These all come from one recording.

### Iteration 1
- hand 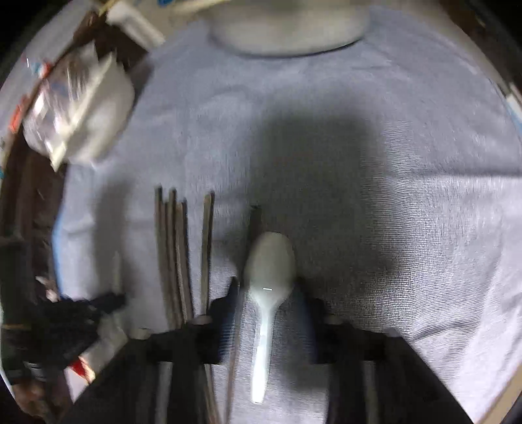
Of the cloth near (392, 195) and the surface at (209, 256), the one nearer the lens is the cloth near (392, 195).
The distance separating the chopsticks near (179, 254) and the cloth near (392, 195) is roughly 16.2cm.

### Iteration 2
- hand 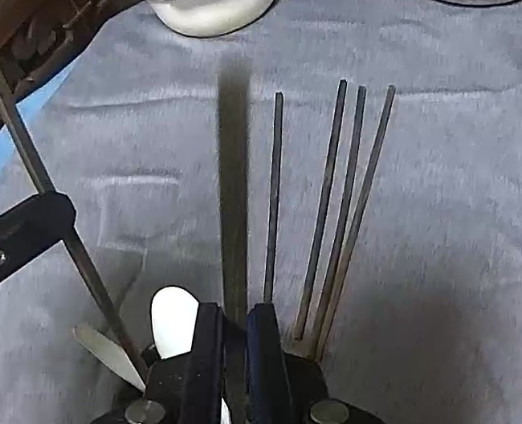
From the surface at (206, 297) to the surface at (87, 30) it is 50.1cm.

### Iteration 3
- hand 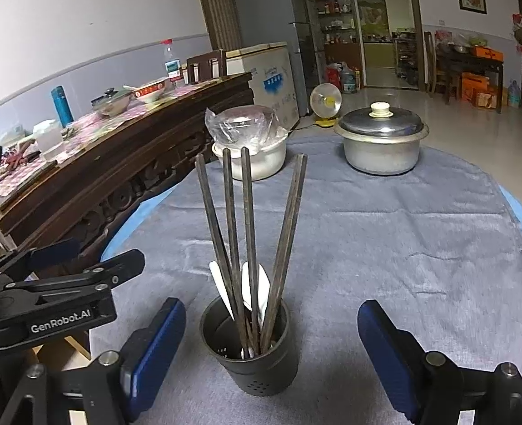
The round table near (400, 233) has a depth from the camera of 41.1cm.
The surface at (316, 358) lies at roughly 27.8cm from the camera.
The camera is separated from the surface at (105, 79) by 139.4cm.
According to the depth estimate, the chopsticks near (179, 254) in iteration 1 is 15.2cm from the camera.
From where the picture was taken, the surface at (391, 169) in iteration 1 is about 10.8cm away.
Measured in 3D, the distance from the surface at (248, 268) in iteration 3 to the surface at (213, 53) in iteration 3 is 150.4cm.
